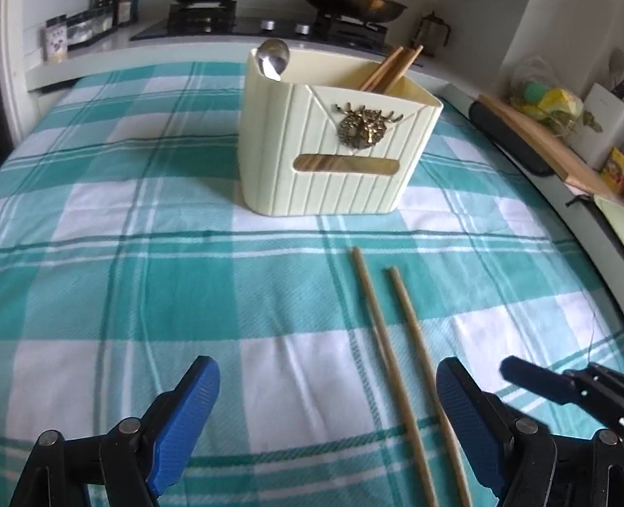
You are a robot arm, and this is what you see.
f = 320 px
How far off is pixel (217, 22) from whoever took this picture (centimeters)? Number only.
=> 66.1
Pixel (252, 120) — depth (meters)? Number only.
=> 0.238
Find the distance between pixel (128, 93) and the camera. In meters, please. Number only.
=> 0.434
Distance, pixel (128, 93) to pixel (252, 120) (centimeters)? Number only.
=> 37.9
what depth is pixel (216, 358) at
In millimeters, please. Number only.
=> 186
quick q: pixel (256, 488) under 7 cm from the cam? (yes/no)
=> No
